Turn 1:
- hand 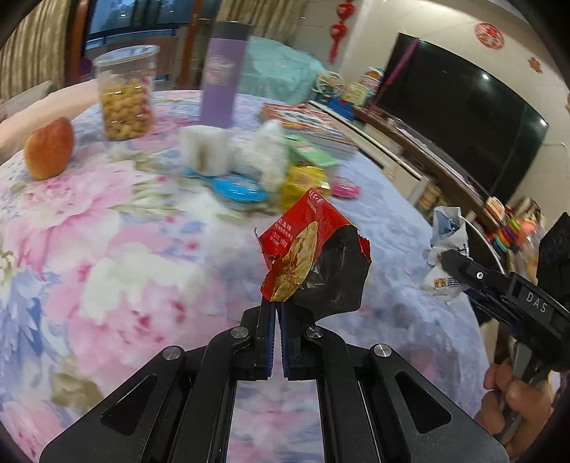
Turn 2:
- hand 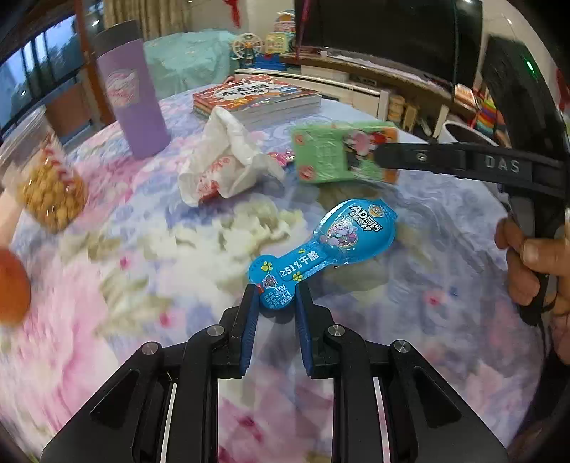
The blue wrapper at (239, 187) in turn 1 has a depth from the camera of 8.1 in.
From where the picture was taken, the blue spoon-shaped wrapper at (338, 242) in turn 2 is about 4.6 in away.
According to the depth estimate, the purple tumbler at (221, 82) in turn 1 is 10.7 in from the camera.
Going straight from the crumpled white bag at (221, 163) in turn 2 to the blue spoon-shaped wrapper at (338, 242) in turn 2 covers 4.0 in.
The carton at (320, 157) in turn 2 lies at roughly 6.0 in from the camera.
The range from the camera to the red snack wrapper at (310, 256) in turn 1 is 4.0 in.
